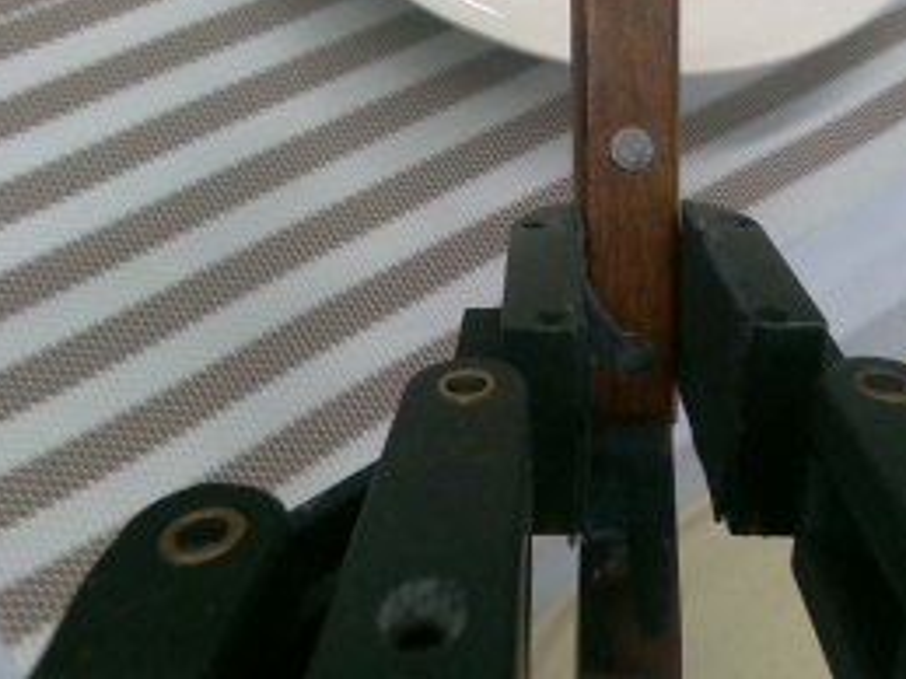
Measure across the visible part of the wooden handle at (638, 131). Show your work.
Physical size ≈ 1.3 cm
Edges: (575, 131), (676, 131)
Apparent size = 676 − 575 = 101 px
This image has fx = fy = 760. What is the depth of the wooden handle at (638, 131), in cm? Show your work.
Distance from the camera = focal length × physical size ÷ apparent size = 760 × 1.3 ÷ 101 = 9.8 cm
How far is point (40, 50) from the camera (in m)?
0.203
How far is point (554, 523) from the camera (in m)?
0.082
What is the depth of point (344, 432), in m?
0.183
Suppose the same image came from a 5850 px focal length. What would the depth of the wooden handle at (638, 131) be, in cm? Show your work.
Distance from the camera = focal length × physical size ÷ apparent size = 5850 × 1.3 ÷ 101 = 75.3 cm
